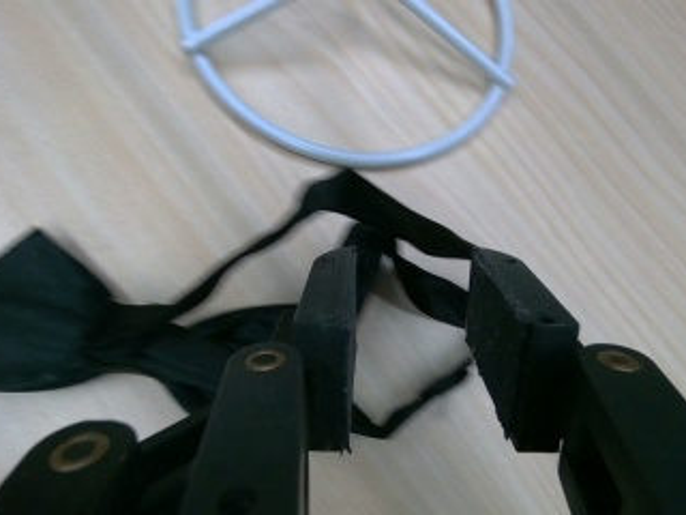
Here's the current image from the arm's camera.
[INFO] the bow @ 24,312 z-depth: 13 cm
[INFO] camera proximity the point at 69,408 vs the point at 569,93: the point at 69,408
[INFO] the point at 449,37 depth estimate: 19 cm
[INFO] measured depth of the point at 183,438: 7 cm
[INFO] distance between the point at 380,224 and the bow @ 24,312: 11 cm
